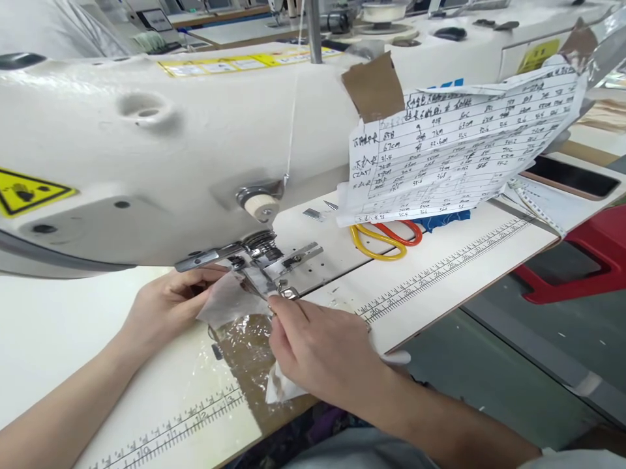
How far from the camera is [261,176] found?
0.100 m

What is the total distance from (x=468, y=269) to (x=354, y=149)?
0.255 m

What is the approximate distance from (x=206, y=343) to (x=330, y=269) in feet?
0.577

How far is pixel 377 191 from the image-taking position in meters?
0.157

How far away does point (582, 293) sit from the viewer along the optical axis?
2.605ft

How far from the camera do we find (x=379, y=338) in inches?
8.48

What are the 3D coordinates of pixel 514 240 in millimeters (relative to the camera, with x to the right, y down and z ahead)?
(277, 11, 264)

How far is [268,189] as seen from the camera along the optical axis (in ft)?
0.343

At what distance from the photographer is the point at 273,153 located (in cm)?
9.4

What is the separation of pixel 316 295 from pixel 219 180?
212mm

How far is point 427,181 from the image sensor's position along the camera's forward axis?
0.173 metres

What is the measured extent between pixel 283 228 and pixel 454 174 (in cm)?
23.0

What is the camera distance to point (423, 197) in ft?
0.650

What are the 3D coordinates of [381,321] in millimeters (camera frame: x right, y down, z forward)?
(77, 129, 225)

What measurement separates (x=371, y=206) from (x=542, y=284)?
114.0 centimetres

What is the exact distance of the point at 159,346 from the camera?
20.7 centimetres

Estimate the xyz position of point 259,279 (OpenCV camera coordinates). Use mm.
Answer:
(-67, 74, 264)
